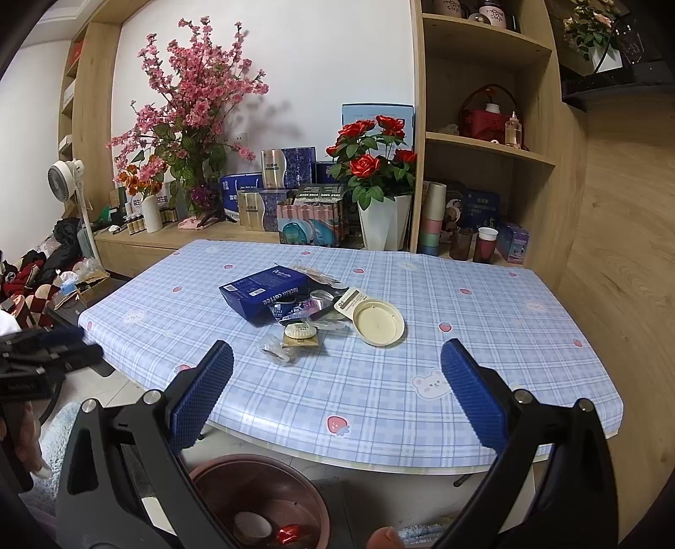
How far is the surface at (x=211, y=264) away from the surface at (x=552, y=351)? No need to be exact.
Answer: 0.86 m.
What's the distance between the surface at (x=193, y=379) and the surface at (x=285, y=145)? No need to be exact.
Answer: 1.16 m.
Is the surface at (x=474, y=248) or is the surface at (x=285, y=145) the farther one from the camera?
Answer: The surface at (x=285, y=145).
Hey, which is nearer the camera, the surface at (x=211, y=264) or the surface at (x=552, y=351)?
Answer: The surface at (x=552, y=351).
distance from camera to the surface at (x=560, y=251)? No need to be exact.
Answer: 0.59 m.
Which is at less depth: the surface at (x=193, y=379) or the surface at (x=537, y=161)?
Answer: The surface at (x=193, y=379).
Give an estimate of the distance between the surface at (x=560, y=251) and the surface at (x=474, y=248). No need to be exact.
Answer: 0.31 m.
